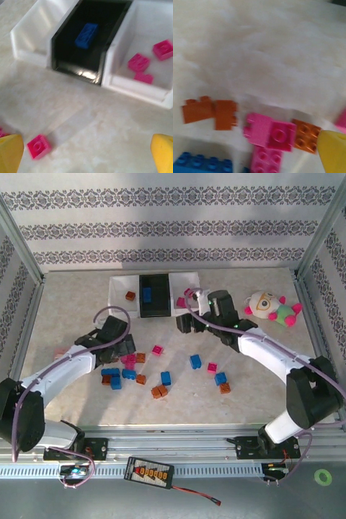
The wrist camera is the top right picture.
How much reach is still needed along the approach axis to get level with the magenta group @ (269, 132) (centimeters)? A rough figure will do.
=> 5 cm
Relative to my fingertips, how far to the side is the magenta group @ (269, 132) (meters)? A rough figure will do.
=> Right 0.03 m
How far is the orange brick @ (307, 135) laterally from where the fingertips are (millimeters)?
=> Right 74 mm
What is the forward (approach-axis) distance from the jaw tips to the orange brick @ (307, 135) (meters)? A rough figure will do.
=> 0.06 m
